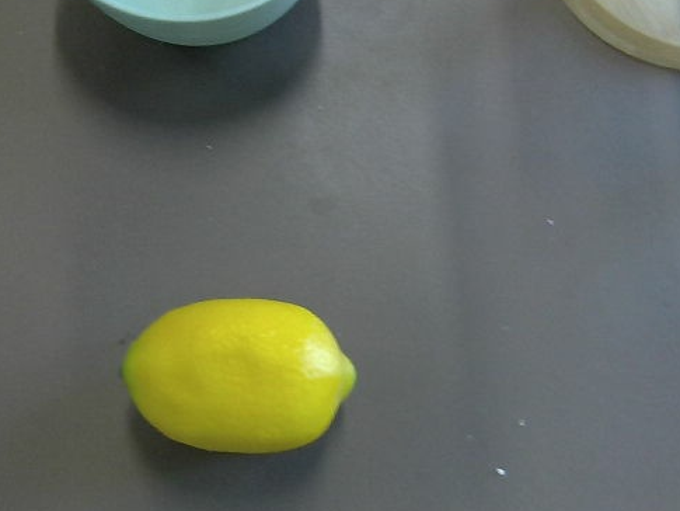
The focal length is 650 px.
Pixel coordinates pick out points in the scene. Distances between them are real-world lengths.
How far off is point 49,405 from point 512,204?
236 millimetres

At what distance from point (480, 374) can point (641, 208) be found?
4.54 inches

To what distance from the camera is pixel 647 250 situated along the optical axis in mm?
319

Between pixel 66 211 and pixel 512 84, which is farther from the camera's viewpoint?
pixel 512 84

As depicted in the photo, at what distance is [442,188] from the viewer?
32.0cm

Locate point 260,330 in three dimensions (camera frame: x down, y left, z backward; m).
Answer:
(0.028, 0.030, -0.241)

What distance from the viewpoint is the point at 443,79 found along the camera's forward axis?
33.3 centimetres

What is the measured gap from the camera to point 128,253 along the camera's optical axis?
0.30 meters

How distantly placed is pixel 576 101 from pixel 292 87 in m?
0.14

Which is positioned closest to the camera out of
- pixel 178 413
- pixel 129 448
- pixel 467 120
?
pixel 178 413

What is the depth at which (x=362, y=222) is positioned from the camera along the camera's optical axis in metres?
0.31

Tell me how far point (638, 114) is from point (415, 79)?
113 mm

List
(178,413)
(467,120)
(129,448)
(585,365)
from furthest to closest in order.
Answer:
1. (467,120)
2. (585,365)
3. (129,448)
4. (178,413)

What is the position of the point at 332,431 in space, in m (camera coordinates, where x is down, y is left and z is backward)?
(0.079, 0.003, -0.290)

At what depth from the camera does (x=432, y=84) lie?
332 mm

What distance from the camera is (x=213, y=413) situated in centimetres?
23.4

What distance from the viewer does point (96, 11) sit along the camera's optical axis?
0.33 metres

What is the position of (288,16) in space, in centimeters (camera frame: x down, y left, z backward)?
(-12.4, 2.7, -33.7)

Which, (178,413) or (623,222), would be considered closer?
(178,413)

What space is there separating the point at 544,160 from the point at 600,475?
0.490 feet

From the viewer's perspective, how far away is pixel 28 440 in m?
0.28

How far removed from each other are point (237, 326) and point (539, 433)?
149 millimetres
